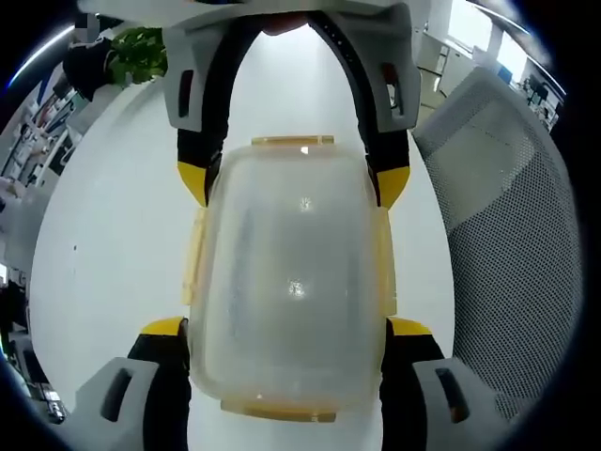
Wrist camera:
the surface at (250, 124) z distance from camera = 265 millimetres
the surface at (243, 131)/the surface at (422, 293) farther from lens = the surface at (243, 131)
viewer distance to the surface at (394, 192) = 113 millimetres
